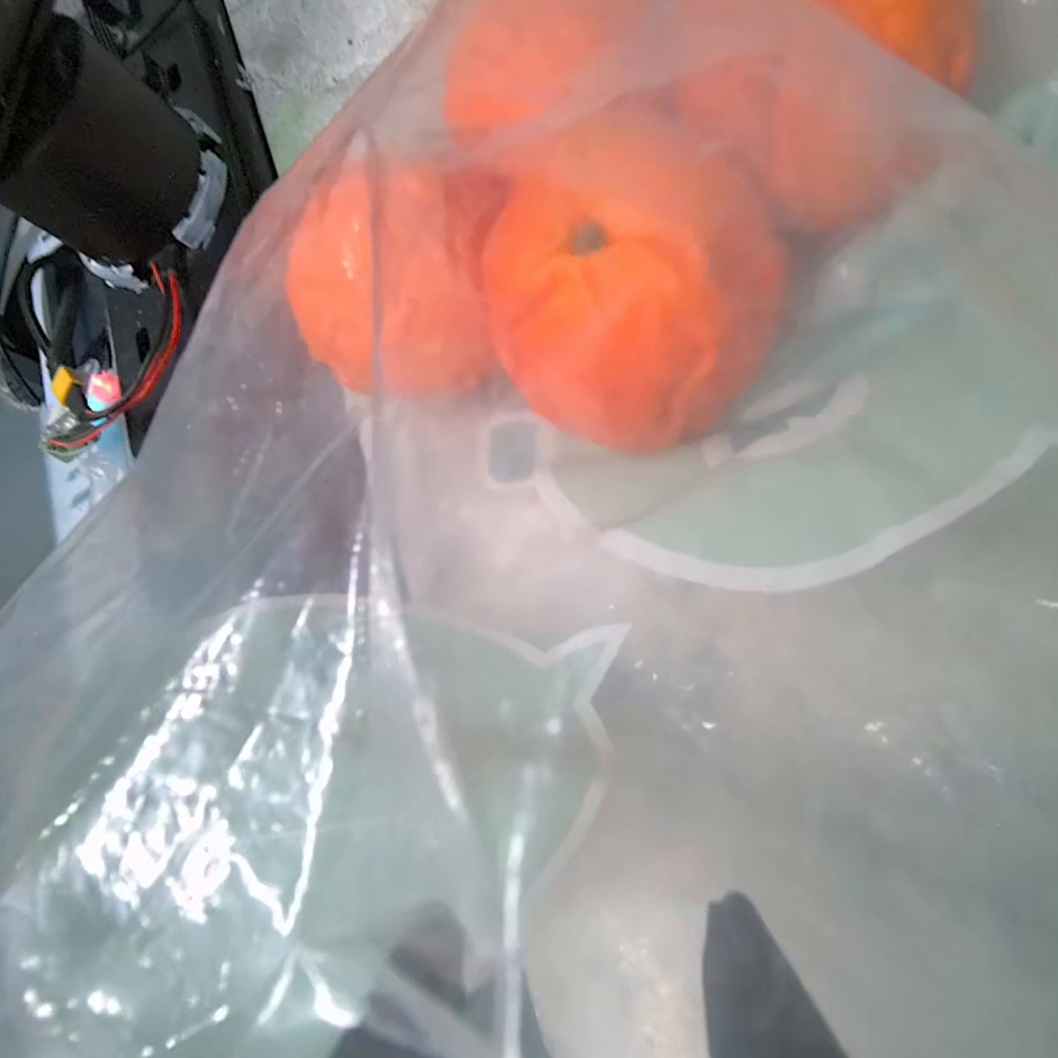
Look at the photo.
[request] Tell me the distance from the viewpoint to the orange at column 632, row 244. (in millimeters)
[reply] approx. 176mm
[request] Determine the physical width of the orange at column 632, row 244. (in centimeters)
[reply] approx. 7.4cm
